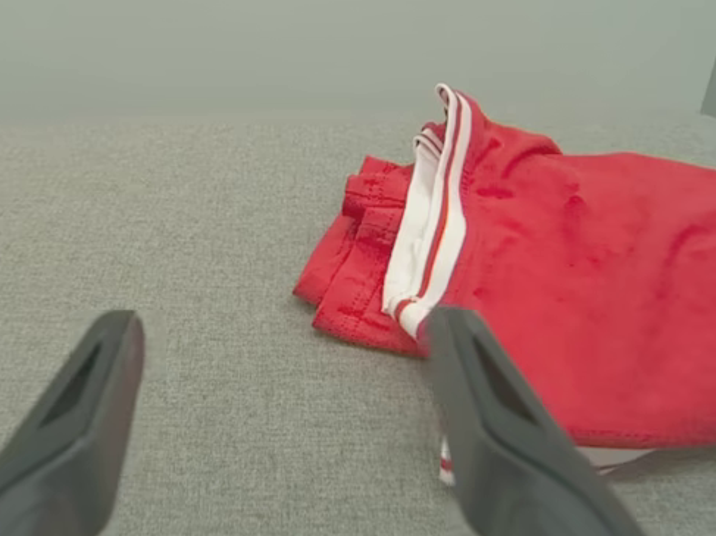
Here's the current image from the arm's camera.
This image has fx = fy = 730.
Query: How long would a straight line from the spot at [575, 325] to the spot at [599, 381] be?
A) 1.1 inches
B) 2.2 inches
C) 0.5 inches
Result: A
Query: Of the two, the spot at [575, 325] and the spot at [506, 215], which is closest to the camera?
A) the spot at [506, 215]
B) the spot at [575, 325]
Result: B
Query: Tell me the distance from the viewpoint to the spot at [478, 232].
A) 8.4 inches
B) 11.9 inches
Result: B
Query: Which is more close to camera, the spot at [599, 381] or the spot at [55, 113]?
A) the spot at [55, 113]
B) the spot at [599, 381]
Result: B
Query: depth of the spot at [165, 56]
A) 30.0 inches
B) 50.7 inches
Result: A
Query: How far from the camera would you say the spot at [493, 447] is?
A) 8.1 inches
B) 5.2 inches
C) 3.3 inches
Result: C
Query: distance the spot at [55, 113] and the spot at [478, 232]
A) 15.1 inches
B) 25.4 inches
Result: B
